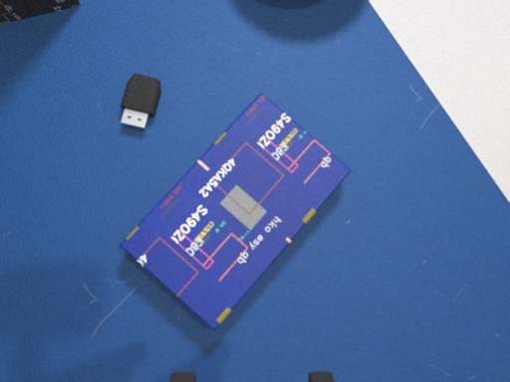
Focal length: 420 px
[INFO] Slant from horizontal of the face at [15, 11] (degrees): 90°
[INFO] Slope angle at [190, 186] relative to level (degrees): 0°
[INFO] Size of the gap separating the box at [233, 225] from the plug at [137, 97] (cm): 4 centimetres
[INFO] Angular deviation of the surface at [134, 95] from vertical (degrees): 90°
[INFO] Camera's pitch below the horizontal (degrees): 82°
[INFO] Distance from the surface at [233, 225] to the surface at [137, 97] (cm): 9 centimetres
